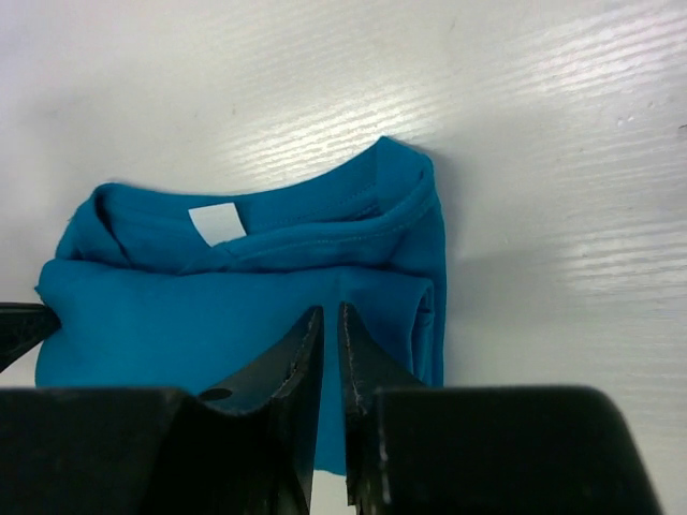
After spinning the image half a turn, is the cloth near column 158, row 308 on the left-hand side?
no

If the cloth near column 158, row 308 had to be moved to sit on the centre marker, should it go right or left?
right

